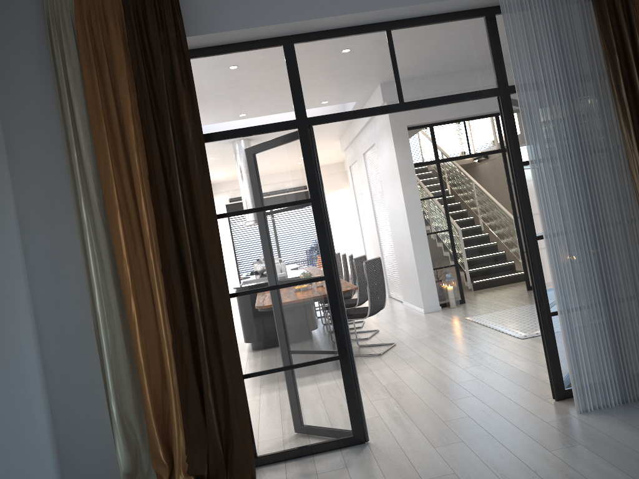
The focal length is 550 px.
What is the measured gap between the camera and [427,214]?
8.16 metres

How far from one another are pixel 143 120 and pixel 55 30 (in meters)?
0.73

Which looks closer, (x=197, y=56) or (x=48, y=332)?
(x=48, y=332)

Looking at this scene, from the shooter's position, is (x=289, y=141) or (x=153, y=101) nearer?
(x=153, y=101)

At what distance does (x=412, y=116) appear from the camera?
7.98 metres

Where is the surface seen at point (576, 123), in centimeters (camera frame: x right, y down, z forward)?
(164, -65, 354)

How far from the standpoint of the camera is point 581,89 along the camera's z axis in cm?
352

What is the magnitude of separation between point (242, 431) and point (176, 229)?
1.20 meters

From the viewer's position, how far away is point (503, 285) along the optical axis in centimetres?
922

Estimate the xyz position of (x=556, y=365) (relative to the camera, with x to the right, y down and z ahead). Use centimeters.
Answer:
(159, 94, 372)

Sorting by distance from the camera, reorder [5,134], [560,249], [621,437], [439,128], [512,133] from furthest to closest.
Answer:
[439,128], [512,133], [560,249], [5,134], [621,437]

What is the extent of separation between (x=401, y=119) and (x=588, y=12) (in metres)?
4.45

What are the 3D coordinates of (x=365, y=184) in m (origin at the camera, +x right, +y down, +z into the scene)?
(0.87, -0.76, 10.55)

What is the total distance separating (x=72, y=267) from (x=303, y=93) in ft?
5.86

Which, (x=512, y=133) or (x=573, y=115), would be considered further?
(x=512, y=133)

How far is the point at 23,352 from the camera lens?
118 inches

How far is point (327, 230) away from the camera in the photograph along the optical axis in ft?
11.8

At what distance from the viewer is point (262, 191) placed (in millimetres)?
3580

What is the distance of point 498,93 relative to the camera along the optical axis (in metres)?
3.74

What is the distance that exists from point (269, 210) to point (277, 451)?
155 centimetres

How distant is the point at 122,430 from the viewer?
3.14 m

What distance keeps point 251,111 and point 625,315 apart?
107 inches

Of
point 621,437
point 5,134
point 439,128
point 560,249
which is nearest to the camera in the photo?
point 621,437
